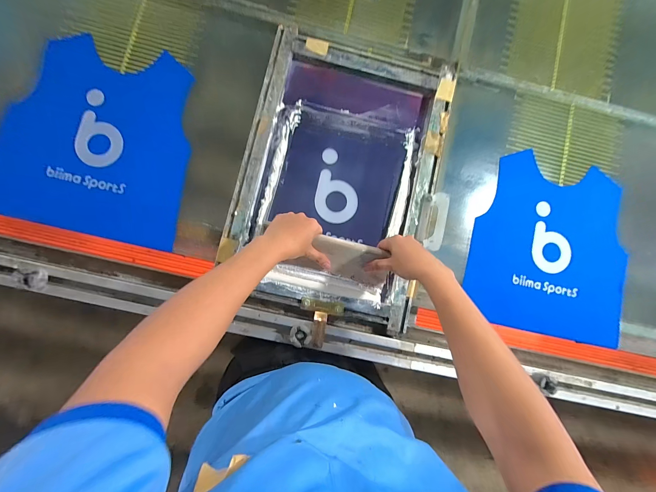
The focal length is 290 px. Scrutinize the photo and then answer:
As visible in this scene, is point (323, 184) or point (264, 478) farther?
point (323, 184)

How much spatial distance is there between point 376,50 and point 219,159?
433 millimetres

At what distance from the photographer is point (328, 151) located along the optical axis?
0.62 metres

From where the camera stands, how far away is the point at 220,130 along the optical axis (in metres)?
0.62

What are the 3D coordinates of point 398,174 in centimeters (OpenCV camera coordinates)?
(15.5, -15.7, 63.0)

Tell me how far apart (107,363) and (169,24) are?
0.72 metres

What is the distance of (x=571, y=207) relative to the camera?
66.4 cm

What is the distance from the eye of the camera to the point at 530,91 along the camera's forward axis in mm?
674

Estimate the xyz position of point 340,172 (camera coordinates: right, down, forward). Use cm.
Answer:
(2.7, -16.1, 62.7)

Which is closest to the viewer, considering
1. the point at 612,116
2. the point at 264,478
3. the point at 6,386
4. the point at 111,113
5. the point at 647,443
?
the point at 264,478

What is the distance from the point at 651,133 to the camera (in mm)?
675

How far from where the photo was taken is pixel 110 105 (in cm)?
60.5

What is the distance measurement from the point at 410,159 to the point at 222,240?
0.44 m

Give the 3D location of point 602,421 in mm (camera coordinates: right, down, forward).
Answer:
(1429, 915, 1490)

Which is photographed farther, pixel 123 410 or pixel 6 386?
pixel 6 386

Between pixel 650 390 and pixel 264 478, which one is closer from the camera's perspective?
pixel 264 478

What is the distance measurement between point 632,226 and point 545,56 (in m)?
0.47

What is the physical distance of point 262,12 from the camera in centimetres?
65.8

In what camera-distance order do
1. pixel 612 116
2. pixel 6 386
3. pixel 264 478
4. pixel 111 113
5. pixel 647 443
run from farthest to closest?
1. pixel 647 443
2. pixel 6 386
3. pixel 612 116
4. pixel 111 113
5. pixel 264 478

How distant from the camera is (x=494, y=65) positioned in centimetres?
67.4

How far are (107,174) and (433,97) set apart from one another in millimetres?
719

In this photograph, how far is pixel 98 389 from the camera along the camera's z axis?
0.22 m

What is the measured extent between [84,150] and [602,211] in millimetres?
1157
